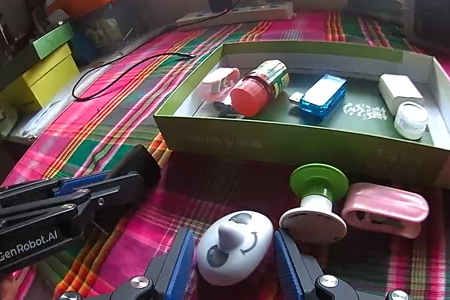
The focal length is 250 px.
Would sliding the white face-shaped toy a little leftward in the image bring it nearer to the green-capped spool?
No.
With y measured upward from the image's bottom edge, is the y of the green-capped spool greater than the y of the white face-shaped toy?
Yes.
Rotate this picture by 180°. Which side is the white face-shaped toy on relative to the green-capped spool, left or right?
Right.
Measuring sideways from the pink case near x=386, y=209, which edge of the frame, left or right, could a ruler reach only in the longest distance?
Left.
If the robot collected items in top-down order as shown in the photo, which of the white face-shaped toy or the green-capped spool would be collected later?
The white face-shaped toy.
